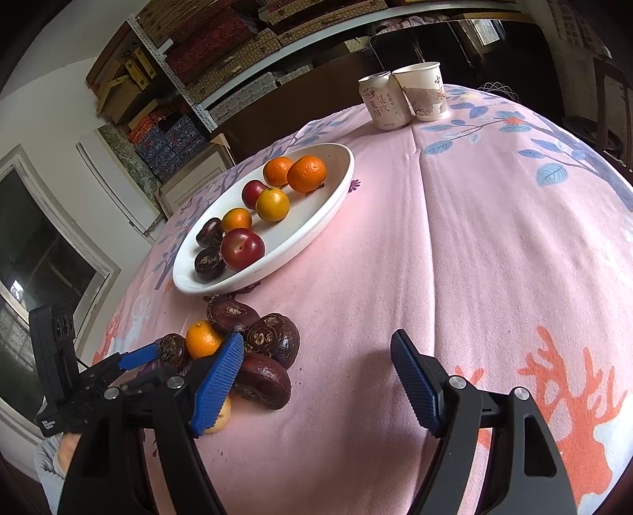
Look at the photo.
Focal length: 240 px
Does moving the paper cup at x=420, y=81 rightward, as the camera sees it, eat into the gap between it and the yellow fruit at x=273, y=203? Answer in JSON.
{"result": "no"}
To give the orange fruit at x=308, y=172 more sideways clearance from the paper cup, which way should the orange fruit at x=308, y=172 be slid in the image, left or right? Answer in JSON.
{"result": "left"}
